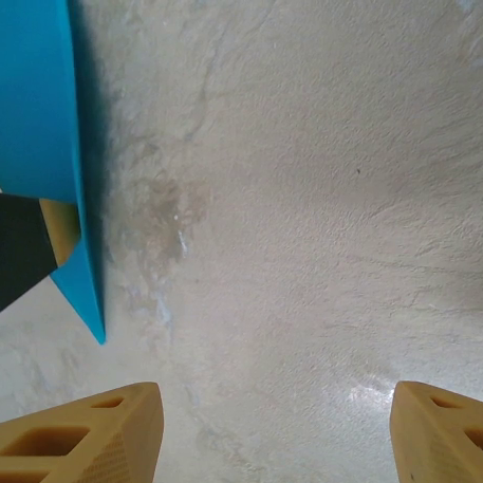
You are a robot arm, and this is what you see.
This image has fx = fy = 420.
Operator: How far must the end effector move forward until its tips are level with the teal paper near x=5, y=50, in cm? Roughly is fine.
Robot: 18 centimeters
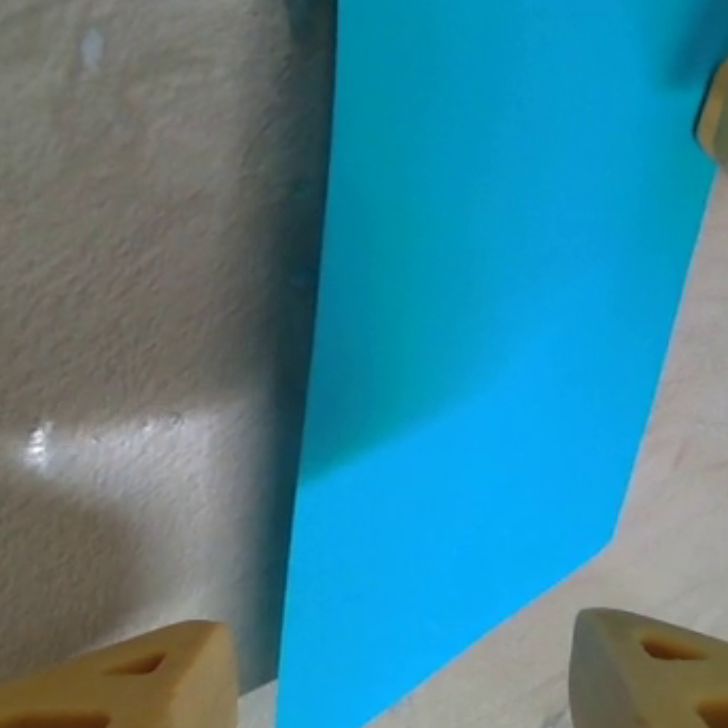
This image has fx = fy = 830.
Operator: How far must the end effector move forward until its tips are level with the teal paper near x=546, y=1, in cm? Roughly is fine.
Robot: 4 centimeters
